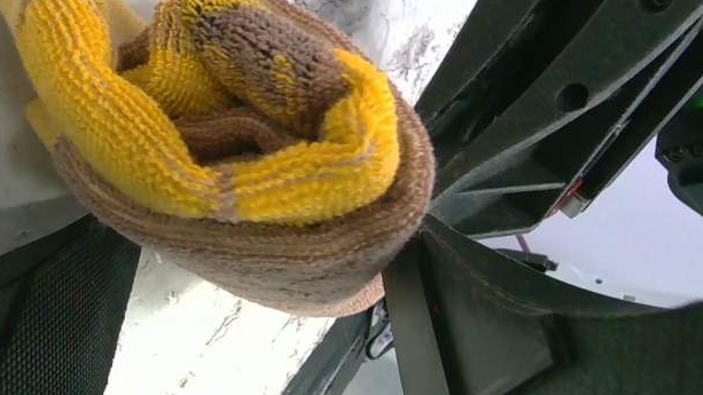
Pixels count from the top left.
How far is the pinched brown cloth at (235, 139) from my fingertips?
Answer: 6.1 centimetres.
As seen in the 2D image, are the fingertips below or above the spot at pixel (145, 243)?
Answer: Above.
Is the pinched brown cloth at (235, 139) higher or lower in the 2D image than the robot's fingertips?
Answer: Higher.
